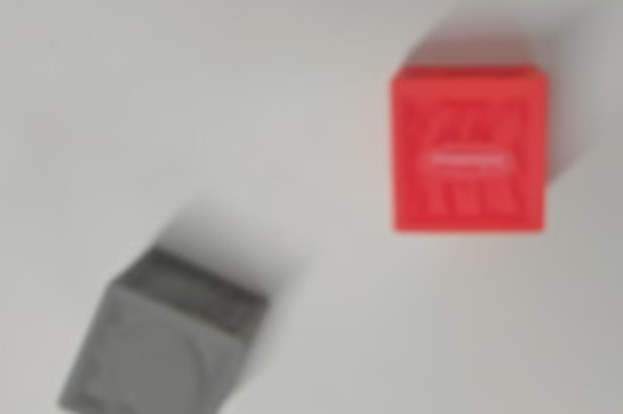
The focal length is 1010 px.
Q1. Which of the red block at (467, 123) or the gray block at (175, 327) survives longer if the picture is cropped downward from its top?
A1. the gray block

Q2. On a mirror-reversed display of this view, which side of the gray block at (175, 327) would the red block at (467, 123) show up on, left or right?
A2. left

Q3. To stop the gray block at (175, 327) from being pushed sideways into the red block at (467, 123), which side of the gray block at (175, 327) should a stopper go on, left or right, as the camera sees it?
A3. right

